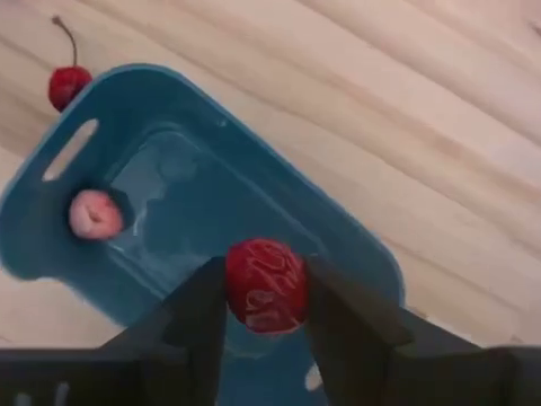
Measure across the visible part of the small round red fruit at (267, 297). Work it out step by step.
Physical size ~ 2.5 cm
Edge pixels: (263, 237), (270, 333)
Size in the image = sqrt((270 - 263)**2 + (333 - 237)**2) = 96 px
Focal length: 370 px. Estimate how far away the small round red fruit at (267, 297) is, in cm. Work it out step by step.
Distance from the camera = focal length * physical size / size in the image = 370 * 2.5 / 96 = 9.6 cm
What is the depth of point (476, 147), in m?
0.202
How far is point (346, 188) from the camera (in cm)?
20.2
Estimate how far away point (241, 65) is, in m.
0.196
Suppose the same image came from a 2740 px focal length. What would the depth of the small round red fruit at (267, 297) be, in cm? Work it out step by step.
Distance from the camera = focal length * physical size / size in the image = 2740 * 2.5 / 96 = 71.4 cm
